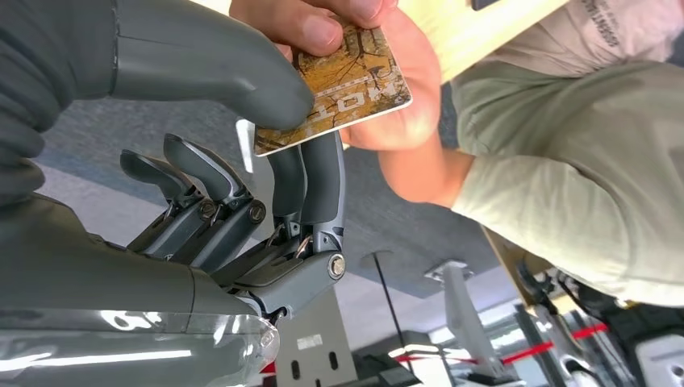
The distance from the camera to the surface at x=644, y=233 is 37.7 centimeters.
The additional distance from the camera to the surface at x=623, y=23, beyond the surface at x=515, y=194, is 8.8 centimeters.
The surface at x=560, y=238 is at a depth of 39.6 centimeters.
